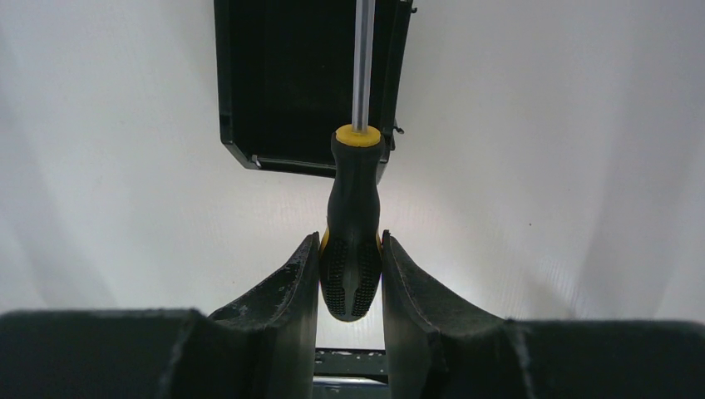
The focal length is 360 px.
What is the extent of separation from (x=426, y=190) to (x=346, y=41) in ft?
0.505

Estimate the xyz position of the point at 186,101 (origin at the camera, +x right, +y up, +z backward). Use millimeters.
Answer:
(-153, 88, -322)

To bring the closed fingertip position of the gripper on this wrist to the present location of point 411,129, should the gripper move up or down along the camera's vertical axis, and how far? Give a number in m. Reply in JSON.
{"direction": "up", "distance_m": 0.080}

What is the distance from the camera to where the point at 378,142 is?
120mm

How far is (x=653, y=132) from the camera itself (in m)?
0.313

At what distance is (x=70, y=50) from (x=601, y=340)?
409mm

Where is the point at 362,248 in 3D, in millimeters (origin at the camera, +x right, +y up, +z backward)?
(2, -18, -132)

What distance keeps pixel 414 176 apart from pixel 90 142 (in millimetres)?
316

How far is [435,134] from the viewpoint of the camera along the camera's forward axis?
0.324m

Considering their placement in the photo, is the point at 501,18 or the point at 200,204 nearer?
the point at 501,18

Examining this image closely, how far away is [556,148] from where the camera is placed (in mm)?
324

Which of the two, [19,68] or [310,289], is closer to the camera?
[310,289]

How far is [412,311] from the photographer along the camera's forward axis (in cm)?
7.4

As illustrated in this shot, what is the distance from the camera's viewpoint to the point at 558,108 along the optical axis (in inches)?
12.12

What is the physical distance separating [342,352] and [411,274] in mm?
401

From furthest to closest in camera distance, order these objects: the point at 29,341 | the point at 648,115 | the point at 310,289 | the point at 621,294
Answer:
1. the point at 621,294
2. the point at 648,115
3. the point at 310,289
4. the point at 29,341

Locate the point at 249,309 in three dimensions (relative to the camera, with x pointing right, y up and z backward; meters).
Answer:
(-0.022, -0.023, -0.074)

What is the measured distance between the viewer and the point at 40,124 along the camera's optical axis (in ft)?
1.111

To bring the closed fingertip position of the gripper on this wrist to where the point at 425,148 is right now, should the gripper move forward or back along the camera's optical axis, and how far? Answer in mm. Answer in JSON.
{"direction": "forward", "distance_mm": 181}

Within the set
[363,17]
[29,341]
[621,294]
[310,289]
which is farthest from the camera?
[621,294]

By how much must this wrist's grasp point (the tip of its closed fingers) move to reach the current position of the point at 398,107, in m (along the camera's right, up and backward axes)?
(0.039, 0.098, -0.166)

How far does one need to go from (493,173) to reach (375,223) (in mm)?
242

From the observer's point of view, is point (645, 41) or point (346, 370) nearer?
point (645, 41)

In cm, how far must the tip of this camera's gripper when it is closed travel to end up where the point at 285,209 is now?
22.9

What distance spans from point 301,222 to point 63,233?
271mm

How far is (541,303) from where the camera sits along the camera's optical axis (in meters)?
0.408

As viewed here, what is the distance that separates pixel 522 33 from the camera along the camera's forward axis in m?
0.283
